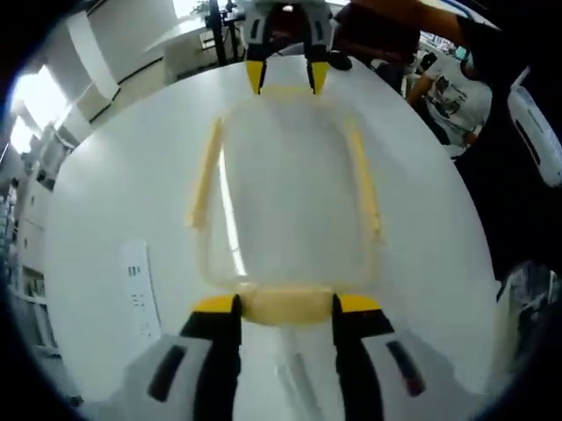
The spot at [311, 218] lies at roughly 217 mm from the camera.
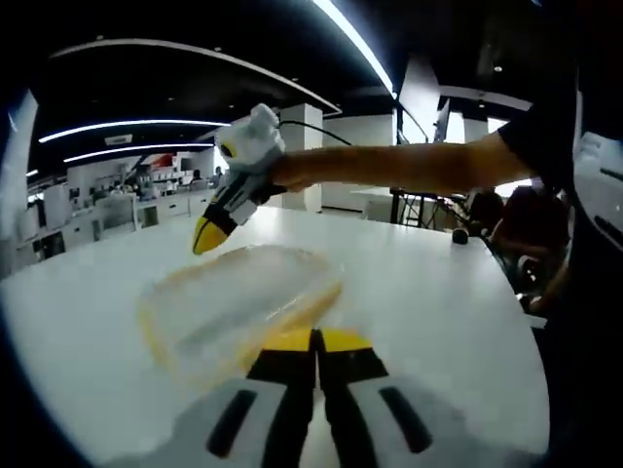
The spot at [482, 263] lies at roughly 382 mm from the camera.
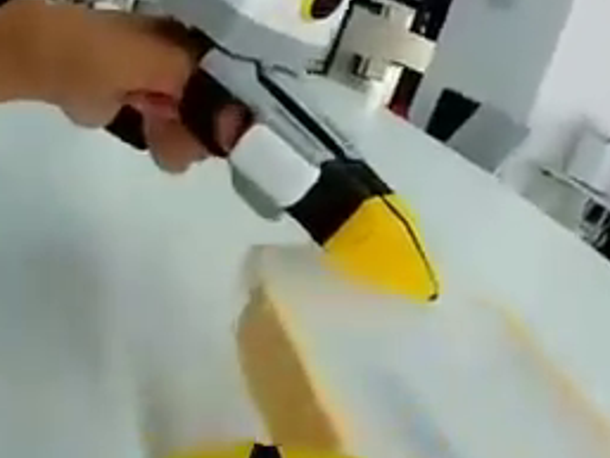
The spot at [34, 117] lies at roughly 450 mm from the camera.
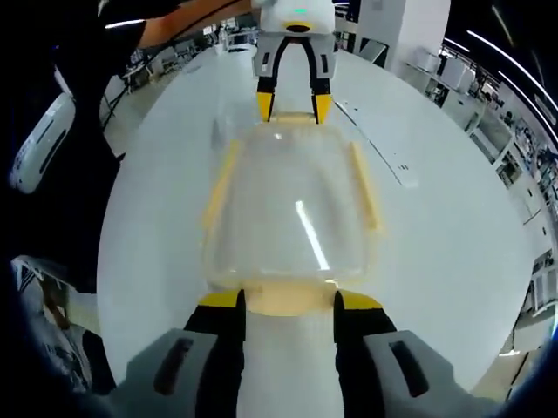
The spot at [204, 262] lies at roughly 207 mm from the camera.
